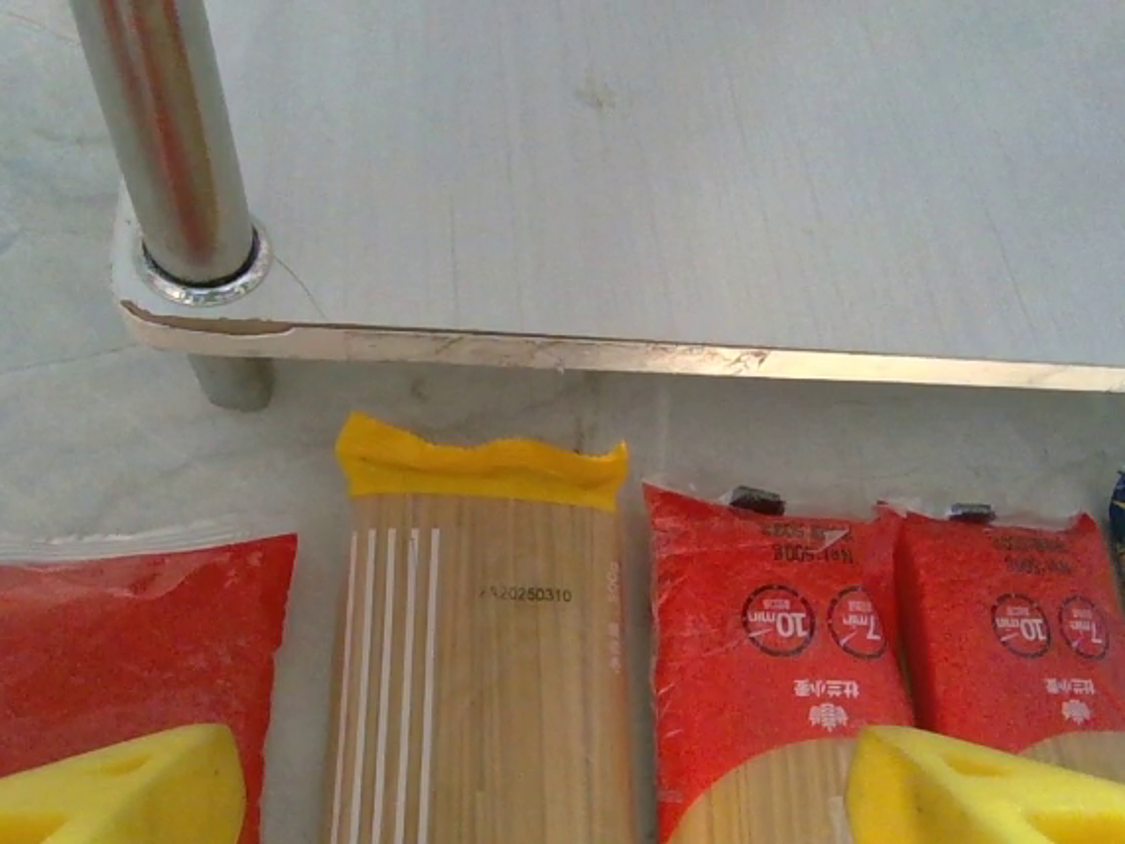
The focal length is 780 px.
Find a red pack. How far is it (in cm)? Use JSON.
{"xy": [775, 659], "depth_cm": 22.1}
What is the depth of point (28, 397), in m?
0.231
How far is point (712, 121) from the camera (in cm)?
25.0
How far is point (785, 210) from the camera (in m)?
0.242
